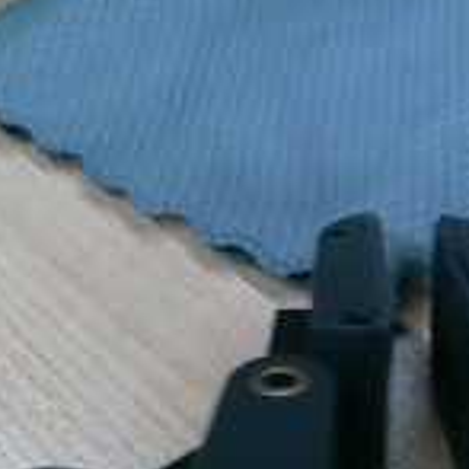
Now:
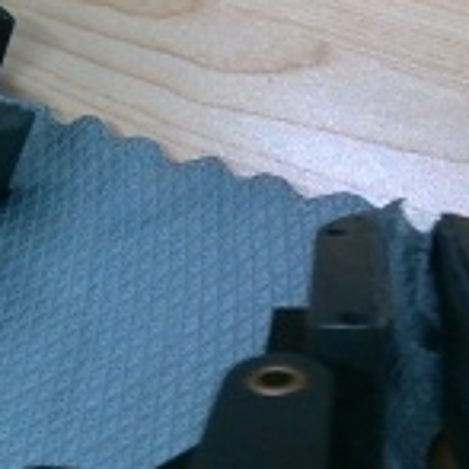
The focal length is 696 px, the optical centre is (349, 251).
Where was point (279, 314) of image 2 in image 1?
on the gripper
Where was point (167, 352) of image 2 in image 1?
out of view
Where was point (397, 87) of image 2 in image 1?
out of view
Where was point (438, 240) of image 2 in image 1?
on the gripper
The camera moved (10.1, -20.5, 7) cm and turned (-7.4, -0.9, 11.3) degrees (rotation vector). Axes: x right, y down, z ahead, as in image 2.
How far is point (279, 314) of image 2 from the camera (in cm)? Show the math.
Same point in image 1: it moves with the camera, so can't triangulate
Depth by eye ≈ 8.6 cm
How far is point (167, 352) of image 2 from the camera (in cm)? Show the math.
Same point in image 1: out of view, so can't triangulate
Depth by eye ≈ 10.2 cm
